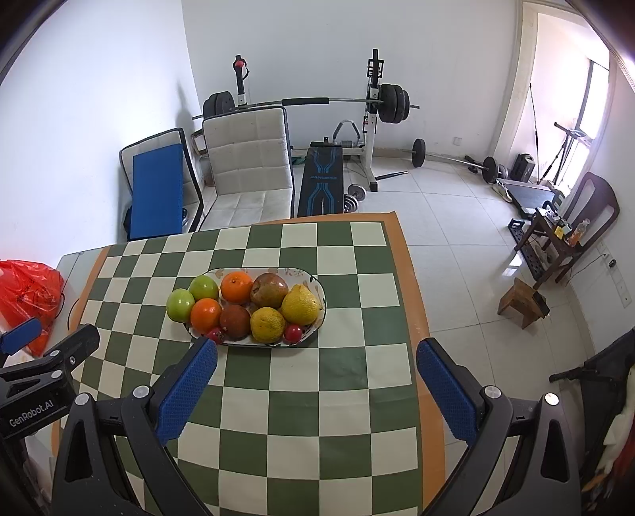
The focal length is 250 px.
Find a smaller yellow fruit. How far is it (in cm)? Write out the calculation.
Position in the image: (268, 323)
Edge pixels: (268, 307), (268, 343)
Apparent size = 343 - 307 = 36 px
True size ~ 5.7 cm
Depth = focal length * true size / apparent size = 250 * 5.7 / 36 = 39.6 cm
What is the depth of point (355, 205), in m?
1.603
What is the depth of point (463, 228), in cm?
159.7
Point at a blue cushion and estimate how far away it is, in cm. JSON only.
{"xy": [157, 171], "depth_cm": 90.9}
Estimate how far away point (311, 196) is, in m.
1.576
